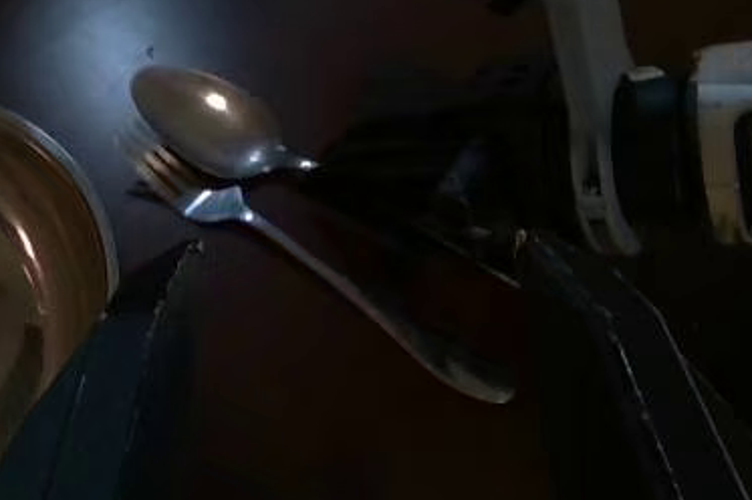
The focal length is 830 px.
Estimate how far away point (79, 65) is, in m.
0.355
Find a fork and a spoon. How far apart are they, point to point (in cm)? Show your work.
Fork: pixel (204, 202), depth ≈ 30.7 cm
Spoon: pixel (226, 132), depth ≈ 31.5 cm
Difference in the image plane ≈ 2.8 cm
Depth difference = 31.5 − 30.7 = 0.8 cm
Distance = √(difference in the image plane² + depth difference²) = √(2.8² + 0.8²) = 2.9 cm
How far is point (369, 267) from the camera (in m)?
0.289
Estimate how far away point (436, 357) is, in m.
0.265
